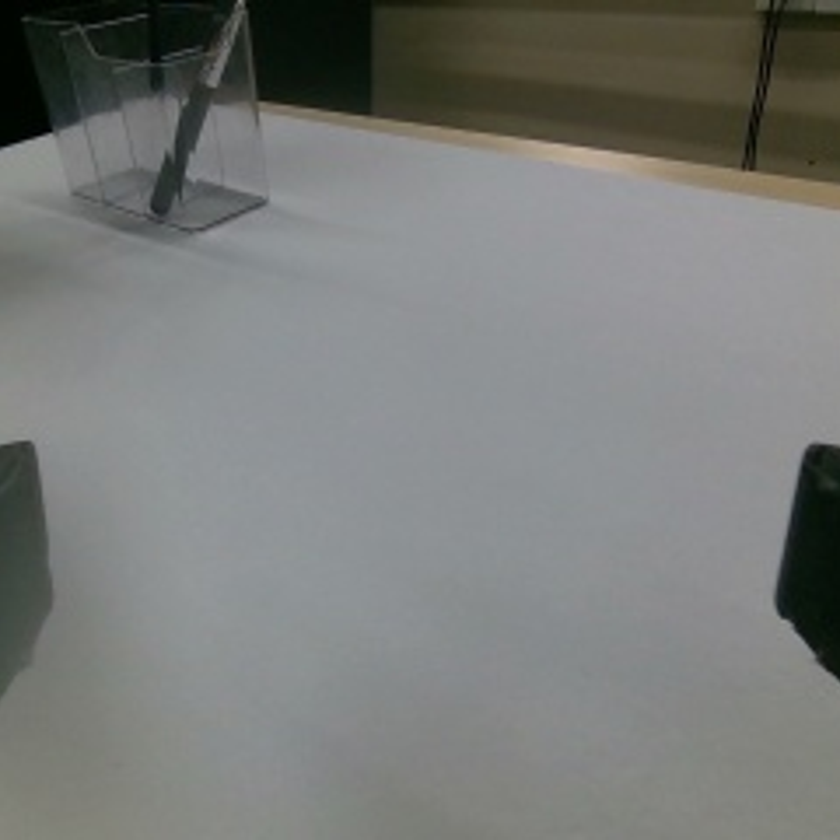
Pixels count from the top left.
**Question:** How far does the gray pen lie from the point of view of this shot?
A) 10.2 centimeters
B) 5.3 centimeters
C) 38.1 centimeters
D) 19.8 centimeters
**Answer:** C

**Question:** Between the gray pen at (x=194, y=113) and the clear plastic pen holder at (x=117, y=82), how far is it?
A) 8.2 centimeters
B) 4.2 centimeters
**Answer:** B

